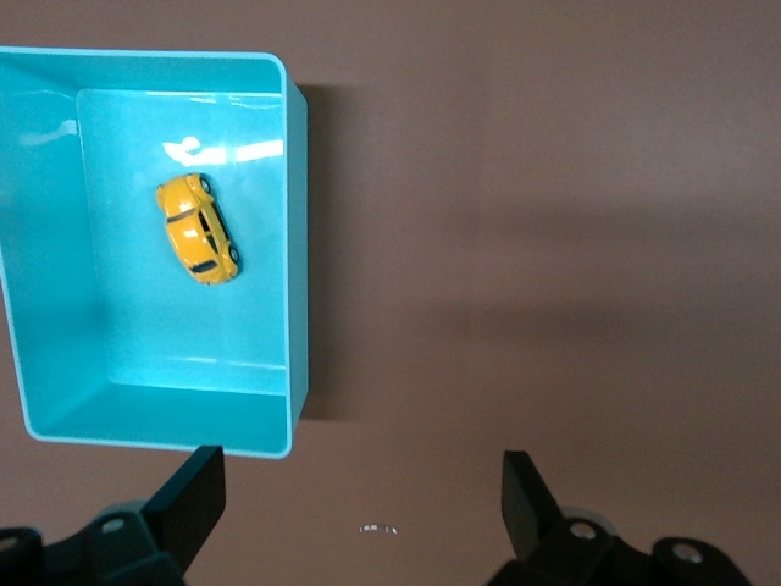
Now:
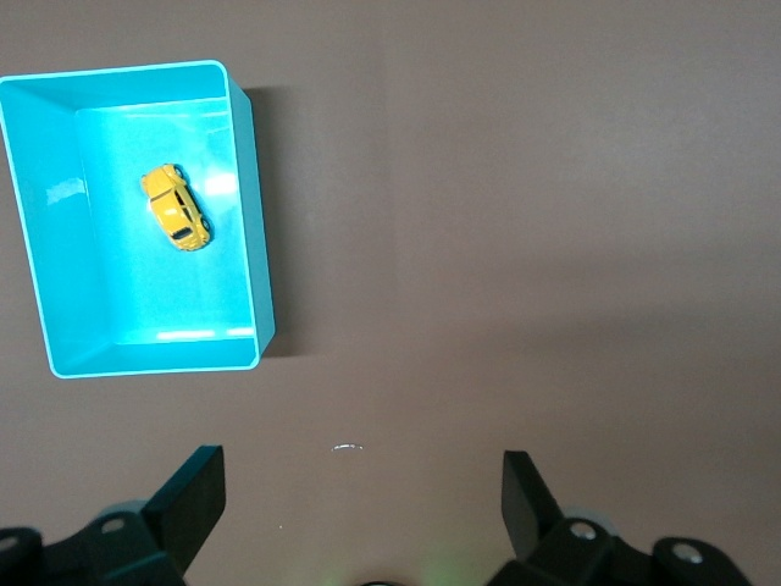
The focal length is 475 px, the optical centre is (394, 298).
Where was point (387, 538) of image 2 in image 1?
out of view
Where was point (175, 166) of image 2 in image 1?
[201, 177]
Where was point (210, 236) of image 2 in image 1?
[239, 269]
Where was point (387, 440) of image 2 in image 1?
[428, 527]
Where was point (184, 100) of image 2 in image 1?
[222, 92]
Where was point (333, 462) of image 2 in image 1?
[360, 543]
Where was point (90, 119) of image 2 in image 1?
[97, 102]
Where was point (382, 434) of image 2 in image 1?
[423, 520]
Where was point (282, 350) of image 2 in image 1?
[314, 413]
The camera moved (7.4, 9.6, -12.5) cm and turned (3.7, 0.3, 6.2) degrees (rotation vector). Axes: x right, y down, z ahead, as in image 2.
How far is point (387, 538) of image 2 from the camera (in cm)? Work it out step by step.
Match in image 1: out of view, so can't triangulate
Estimated depth: about 67.0 cm
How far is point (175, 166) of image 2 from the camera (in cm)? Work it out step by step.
Match in image 1: (201, 177)
Lens distortion: small
Corrected for the turn = (201, 177) rotated by (-3.7, -0.3, -6.2) degrees = (190, 230)
Disparity in y = 230 - 166 = 64 px
Pixels from centre = 230 - 298 = -68 px
Depth = (focal length * move down - pixels from centre * move ahead) / disparity = (475 * 9.6 - (-68) * (-12.5)) / 64 = (4560 - 850) / 64 = 3710 / 64 = 58.0 cm
